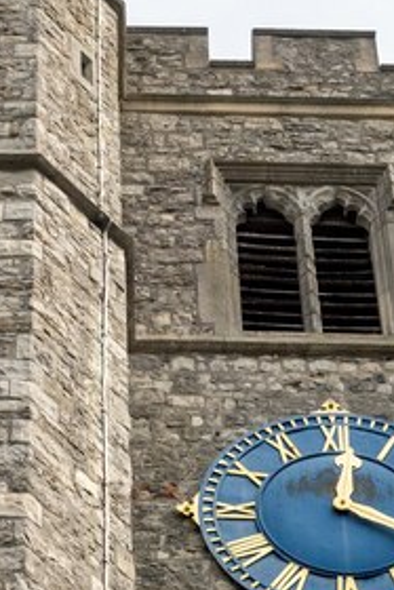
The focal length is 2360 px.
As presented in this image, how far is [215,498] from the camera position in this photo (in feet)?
47.5

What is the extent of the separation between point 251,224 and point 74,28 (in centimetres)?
221

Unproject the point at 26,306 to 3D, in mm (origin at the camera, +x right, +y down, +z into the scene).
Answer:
(-932, 63, 12891)

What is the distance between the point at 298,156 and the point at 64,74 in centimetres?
295

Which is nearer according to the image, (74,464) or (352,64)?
(74,464)

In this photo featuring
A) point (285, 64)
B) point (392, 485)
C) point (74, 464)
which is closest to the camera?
point (74, 464)

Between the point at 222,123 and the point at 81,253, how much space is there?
434 centimetres

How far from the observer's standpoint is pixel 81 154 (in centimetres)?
1485

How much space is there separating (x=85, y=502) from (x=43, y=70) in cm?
377

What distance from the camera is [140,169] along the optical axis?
57.2ft

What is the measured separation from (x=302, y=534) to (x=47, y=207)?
8.27 feet

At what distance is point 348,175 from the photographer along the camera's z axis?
58.0 feet

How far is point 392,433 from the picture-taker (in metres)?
15.1

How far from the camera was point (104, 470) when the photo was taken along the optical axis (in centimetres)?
1268

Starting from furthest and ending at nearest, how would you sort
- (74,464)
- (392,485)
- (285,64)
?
(285,64) > (392,485) > (74,464)

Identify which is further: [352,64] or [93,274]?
[352,64]

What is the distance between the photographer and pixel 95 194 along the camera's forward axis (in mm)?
14616

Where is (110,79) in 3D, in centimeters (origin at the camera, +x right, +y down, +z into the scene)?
(-60, -151, 1642)

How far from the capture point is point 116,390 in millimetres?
13445

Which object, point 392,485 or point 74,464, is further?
point 392,485

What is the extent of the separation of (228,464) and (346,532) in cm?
88

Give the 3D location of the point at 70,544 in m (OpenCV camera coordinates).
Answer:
(-0.63, 1.25, 11.86)

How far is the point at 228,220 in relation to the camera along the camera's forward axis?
1715 cm
